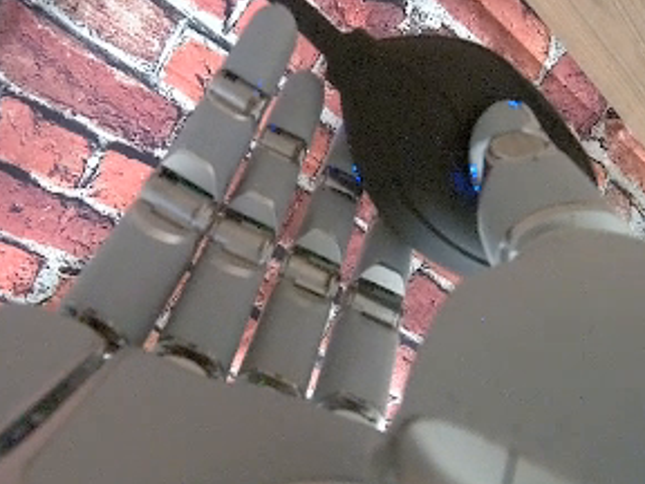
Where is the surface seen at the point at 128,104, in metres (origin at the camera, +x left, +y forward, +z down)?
(0.193, 0.492, -0.125)

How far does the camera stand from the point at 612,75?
0.516 meters

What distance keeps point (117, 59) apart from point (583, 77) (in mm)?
491

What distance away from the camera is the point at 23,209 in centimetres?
50.4

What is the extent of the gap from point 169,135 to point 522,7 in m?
0.392

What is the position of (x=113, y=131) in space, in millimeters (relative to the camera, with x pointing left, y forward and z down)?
(212, 499, -102)

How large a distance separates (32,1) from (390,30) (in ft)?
1.115

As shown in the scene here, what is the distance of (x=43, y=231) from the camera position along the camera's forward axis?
0.521m

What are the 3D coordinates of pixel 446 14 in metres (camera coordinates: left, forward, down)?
(-0.127, 0.535, -0.217)

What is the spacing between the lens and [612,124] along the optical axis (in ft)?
1.950

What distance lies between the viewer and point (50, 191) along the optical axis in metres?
0.504

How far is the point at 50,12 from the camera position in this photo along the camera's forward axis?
0.438 metres

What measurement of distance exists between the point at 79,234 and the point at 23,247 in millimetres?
58

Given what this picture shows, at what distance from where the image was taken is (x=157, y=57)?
48.1 centimetres

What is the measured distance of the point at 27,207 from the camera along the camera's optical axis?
1.654 ft

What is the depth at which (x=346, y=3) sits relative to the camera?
0.520 meters
